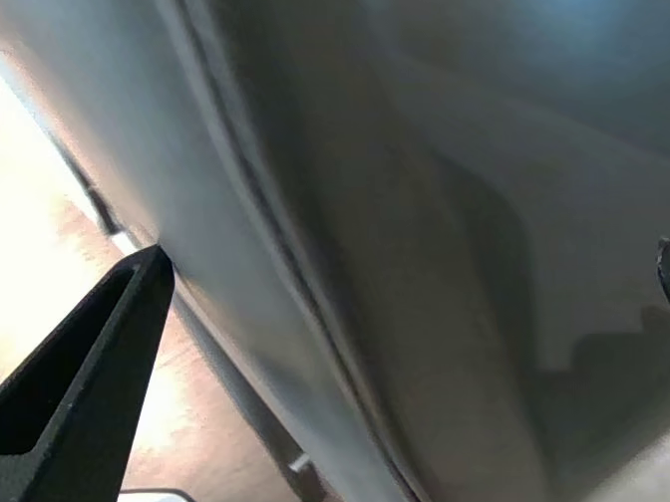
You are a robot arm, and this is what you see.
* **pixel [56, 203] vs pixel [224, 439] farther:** Pixel [56, 203].
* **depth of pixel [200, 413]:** 92.3 cm.
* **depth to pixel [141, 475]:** 88.5 cm.
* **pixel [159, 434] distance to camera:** 91.8 cm.
